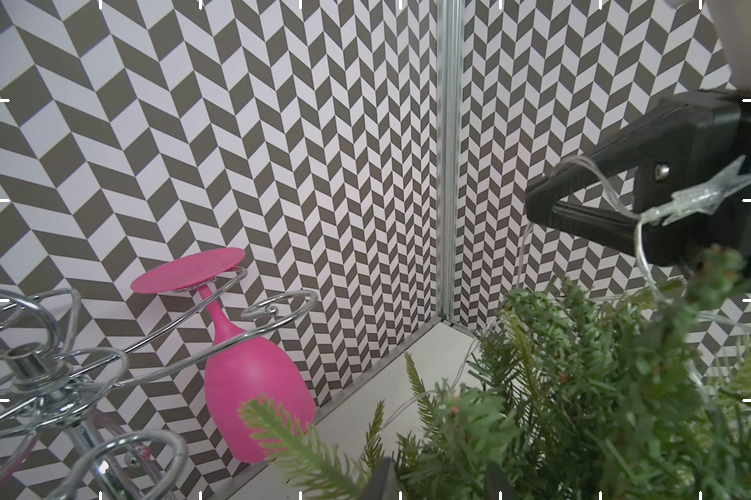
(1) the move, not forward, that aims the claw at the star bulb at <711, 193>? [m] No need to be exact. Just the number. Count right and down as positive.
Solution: (0.12, -0.06)
